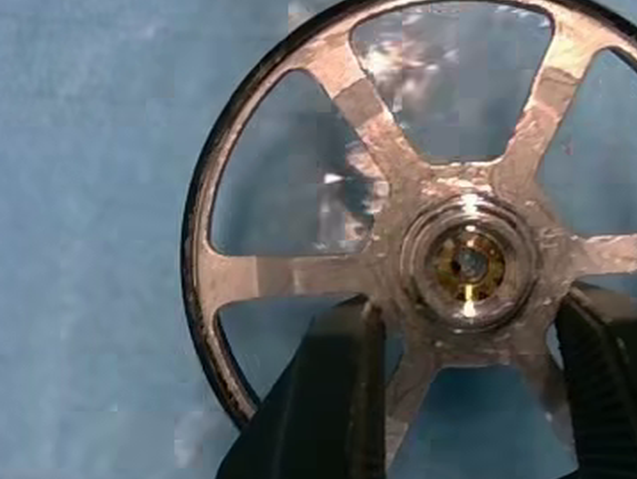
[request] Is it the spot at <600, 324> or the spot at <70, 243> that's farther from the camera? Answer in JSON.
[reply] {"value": "spot at <70, 243>"}
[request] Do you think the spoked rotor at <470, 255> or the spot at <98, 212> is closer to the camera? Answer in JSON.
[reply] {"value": "spoked rotor at <470, 255>"}
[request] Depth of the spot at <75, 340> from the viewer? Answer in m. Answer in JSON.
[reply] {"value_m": 0.162}
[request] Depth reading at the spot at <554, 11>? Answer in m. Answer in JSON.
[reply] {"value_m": 0.091}
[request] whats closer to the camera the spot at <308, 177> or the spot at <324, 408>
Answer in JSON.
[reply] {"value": "spot at <324, 408>"}
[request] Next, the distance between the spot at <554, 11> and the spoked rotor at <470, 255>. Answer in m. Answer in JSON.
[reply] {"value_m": 0.036}
